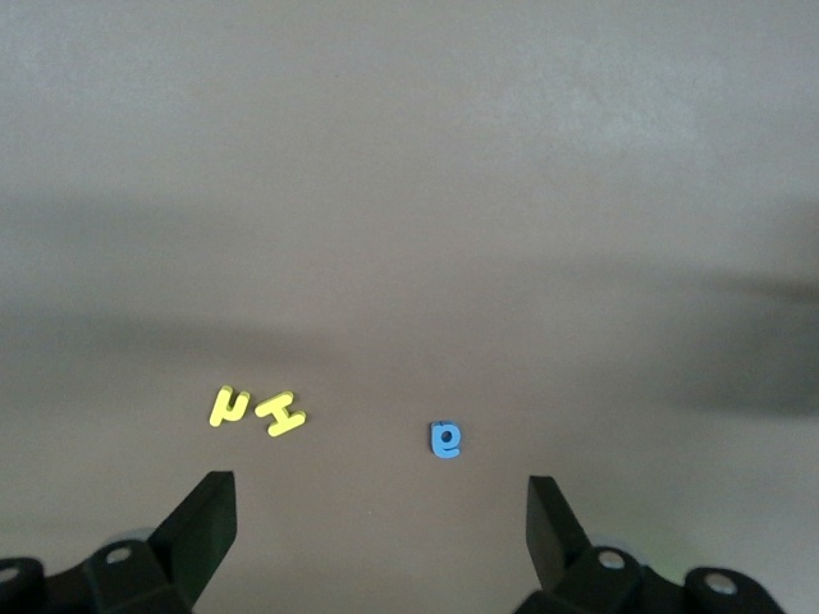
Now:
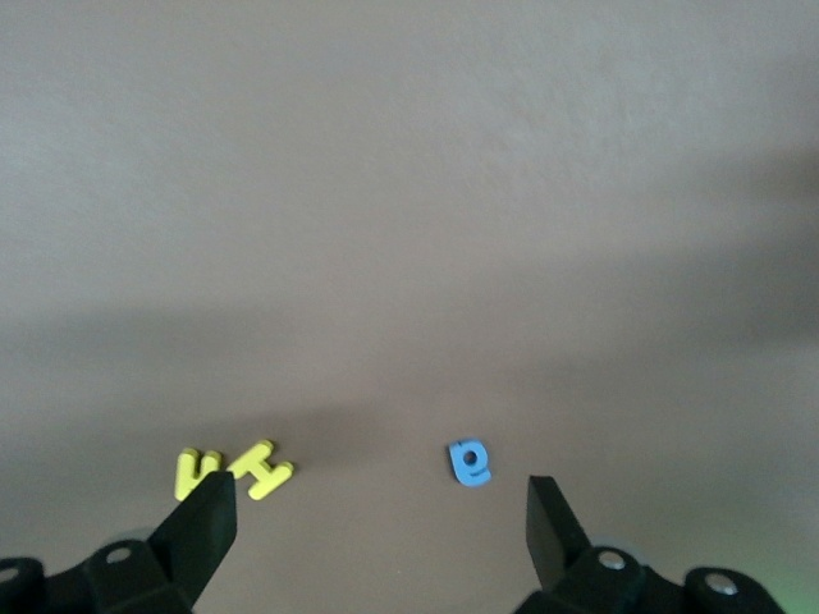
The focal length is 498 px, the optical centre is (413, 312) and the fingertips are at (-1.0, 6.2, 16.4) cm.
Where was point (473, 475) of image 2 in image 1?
[446, 449]
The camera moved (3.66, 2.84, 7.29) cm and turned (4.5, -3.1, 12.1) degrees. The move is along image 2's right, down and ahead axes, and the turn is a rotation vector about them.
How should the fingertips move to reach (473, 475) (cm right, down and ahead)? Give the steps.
In image 1: (446, 449)
Lens distortion: small
Without the rotation = (446, 449) rotated by (-4.5, 3.1, -12.1) degrees = (507, 480)
Shift in x = 507 - 473 = 34 px
Pixels from centre = 507 - 413 = 94 px
Depth = (focal length * move right - pixels from centre * move ahead) / shift = (498 * 3.66 - 94 * 7.29) / 34 = (1822.68 - 685.26) / 34 = 1137.42 / 34 = 33.5 cm
Right of the camera = (x - centre x) * depth / focal length = (473 - 413) * 33.5 / 498 = 4.0 cm
Down from the camera = (y - centre y) * depth / focal length = (475 - 312) * 33.5 / 498 = 11.0 cm
From the fingertips = (right, down, depth) - fingertips = (4.0, 11.0, 33.5) - (-1.0, 6.2, 16.4) = (5.0, 4.8, 17.1) cm
Is that point where the fingertips would close? no
